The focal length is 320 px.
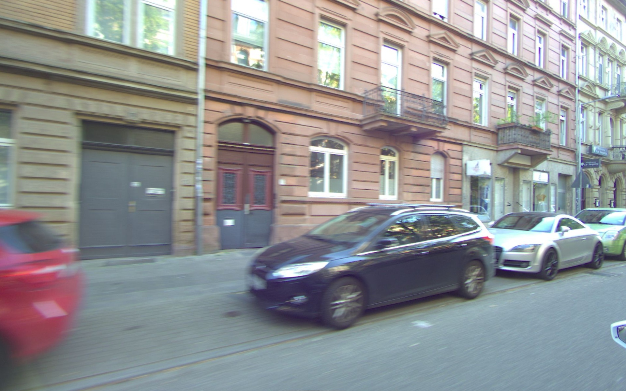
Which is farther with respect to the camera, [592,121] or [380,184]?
[592,121]

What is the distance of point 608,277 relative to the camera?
261 inches

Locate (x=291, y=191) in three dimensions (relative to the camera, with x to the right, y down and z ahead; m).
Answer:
(-0.73, -0.19, 9.75)

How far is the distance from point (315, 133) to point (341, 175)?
5.62 ft

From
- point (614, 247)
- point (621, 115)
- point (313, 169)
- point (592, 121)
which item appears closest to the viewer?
point (614, 247)

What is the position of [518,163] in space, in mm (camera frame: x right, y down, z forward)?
(10141, -1648, 15994)

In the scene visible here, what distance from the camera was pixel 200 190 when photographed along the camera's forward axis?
8.40 meters

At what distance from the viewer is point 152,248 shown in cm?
797

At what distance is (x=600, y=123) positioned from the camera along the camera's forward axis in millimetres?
22019

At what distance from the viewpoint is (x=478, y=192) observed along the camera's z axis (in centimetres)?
1544

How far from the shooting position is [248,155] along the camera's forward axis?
9.35m

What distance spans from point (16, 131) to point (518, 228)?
10.8m

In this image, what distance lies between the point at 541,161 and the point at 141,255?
19692mm

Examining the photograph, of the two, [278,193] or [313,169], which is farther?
[313,169]

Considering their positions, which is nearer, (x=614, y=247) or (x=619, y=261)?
(x=619, y=261)

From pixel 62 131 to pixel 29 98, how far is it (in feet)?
2.56

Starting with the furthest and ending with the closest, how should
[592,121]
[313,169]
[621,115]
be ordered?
[621,115] → [592,121] → [313,169]

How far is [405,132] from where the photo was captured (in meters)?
12.3

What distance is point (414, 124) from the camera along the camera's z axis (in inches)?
438

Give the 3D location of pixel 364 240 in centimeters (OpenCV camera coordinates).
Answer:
(66, 55, 430)

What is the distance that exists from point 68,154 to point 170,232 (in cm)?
267

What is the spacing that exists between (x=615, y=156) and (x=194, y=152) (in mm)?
28243

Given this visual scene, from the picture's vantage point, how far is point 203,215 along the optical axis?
8435mm
